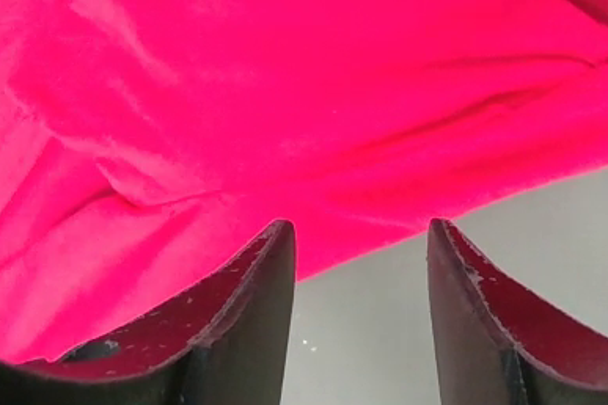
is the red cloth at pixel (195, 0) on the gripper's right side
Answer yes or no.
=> no
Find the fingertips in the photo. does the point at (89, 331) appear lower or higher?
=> lower
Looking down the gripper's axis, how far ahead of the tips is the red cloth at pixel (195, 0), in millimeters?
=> 109
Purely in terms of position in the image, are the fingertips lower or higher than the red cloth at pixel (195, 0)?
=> lower
